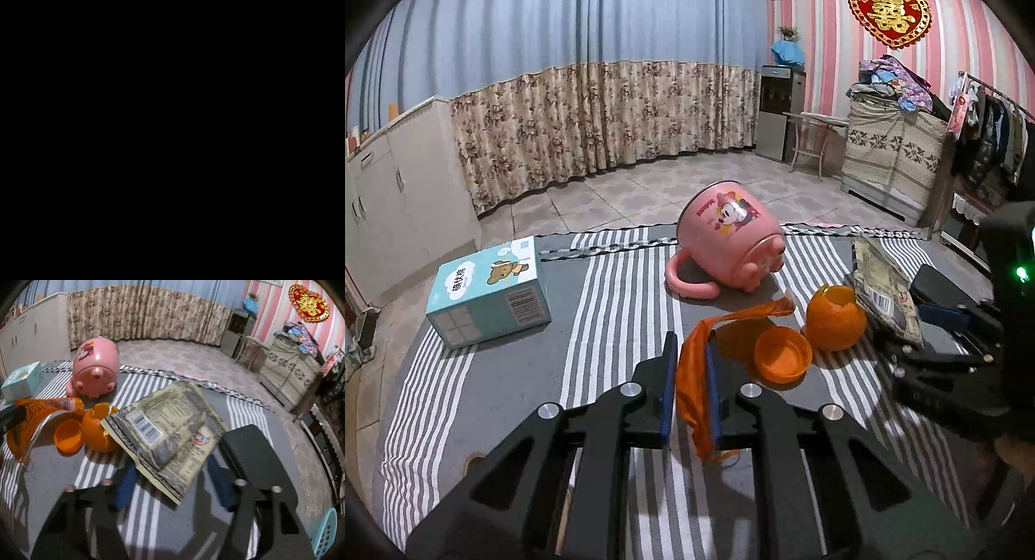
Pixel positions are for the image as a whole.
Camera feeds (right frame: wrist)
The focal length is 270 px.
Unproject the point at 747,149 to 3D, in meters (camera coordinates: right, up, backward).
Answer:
(0.648, 1.391, -2.699)

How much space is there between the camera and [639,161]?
223.9 centimetres

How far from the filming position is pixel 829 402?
0.455 feet

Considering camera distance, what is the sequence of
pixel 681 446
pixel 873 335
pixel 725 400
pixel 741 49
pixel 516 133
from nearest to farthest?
pixel 725 400 → pixel 681 446 → pixel 873 335 → pixel 516 133 → pixel 741 49

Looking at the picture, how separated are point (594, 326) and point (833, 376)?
0.178m

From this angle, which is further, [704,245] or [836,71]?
[836,71]

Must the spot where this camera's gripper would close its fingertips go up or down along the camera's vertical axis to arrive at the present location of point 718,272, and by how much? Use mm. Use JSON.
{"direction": "up", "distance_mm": 36}

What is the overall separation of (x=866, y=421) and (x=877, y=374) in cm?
4.2

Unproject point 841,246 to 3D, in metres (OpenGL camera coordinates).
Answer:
(0.178, 0.032, -0.275)

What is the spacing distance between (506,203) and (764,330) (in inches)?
84.22

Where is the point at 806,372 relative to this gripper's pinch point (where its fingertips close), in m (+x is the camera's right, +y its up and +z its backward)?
(0.078, -0.031, -0.028)

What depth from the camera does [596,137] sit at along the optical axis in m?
1.779

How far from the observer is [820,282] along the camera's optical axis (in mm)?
231

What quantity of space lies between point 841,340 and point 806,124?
2572 mm

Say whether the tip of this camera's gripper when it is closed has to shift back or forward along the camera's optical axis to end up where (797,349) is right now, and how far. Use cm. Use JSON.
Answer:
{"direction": "forward", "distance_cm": 3.5}

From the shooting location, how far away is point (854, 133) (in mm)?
1537

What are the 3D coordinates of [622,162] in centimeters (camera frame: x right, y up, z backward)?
(-58.1, 95.5, -209.7)

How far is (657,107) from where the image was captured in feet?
6.366

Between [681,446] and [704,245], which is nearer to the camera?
[681,446]

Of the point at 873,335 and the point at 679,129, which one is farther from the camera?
the point at 679,129

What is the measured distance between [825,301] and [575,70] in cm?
210.5

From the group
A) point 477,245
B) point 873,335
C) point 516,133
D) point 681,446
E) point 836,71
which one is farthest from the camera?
point 836,71

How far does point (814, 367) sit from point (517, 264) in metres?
0.232

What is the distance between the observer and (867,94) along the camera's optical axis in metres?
1.264

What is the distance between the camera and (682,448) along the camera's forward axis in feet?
0.401

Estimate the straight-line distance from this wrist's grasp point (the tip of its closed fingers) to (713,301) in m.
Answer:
0.086

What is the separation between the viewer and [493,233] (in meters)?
1.285
